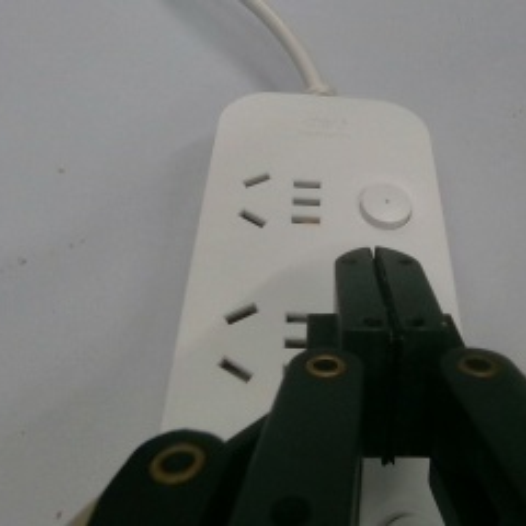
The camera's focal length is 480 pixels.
Does dragging the round button at column 384, row 198 rightward take it away from the middle of the image? Yes
Suppose two copies of the round button at column 384, row 198 slid sideways at the same speed in opposite directions. Which way, left or right, is the one that exits the photo first going? Right
